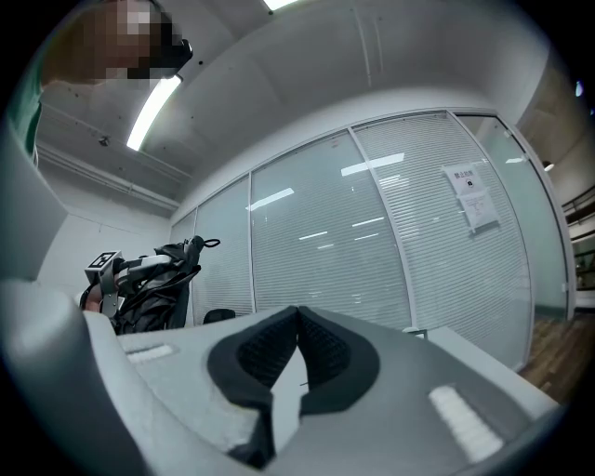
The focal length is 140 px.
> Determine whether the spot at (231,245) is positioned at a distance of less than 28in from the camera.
no
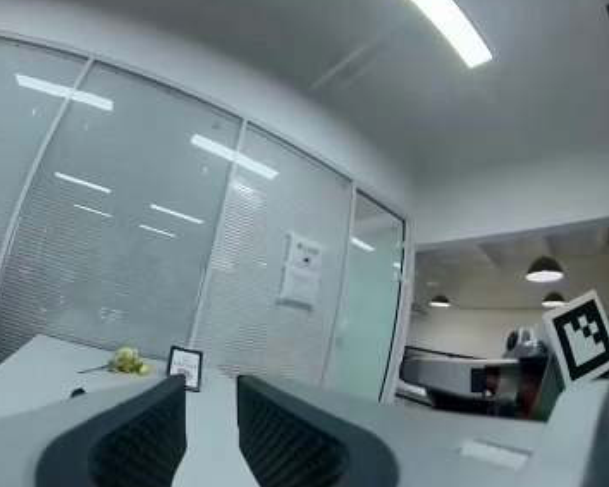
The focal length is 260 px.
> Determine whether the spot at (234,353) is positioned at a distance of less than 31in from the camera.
no
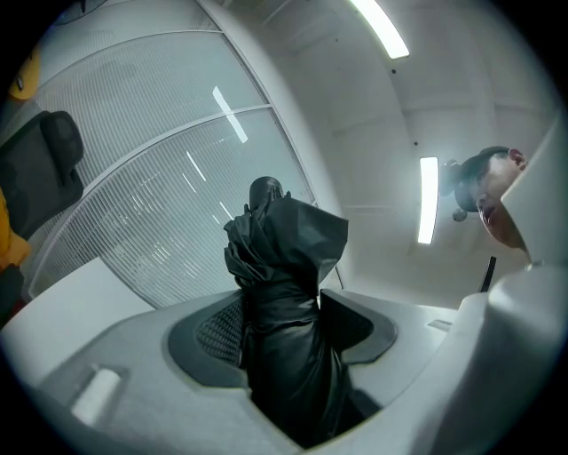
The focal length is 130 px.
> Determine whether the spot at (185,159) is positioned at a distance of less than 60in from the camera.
yes
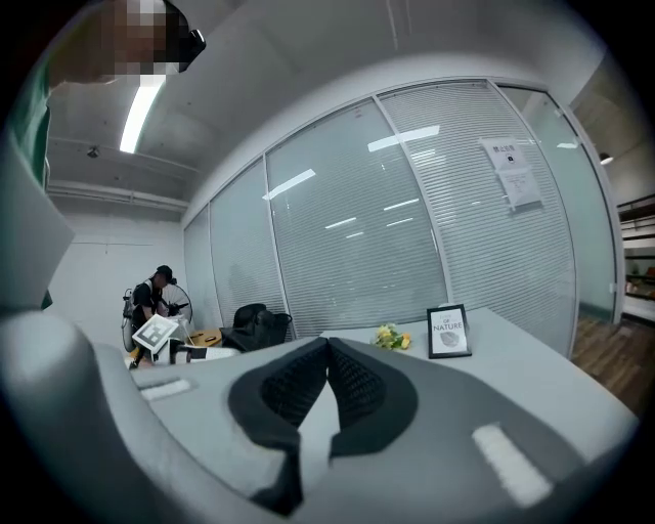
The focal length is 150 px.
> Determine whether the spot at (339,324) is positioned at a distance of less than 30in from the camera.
no
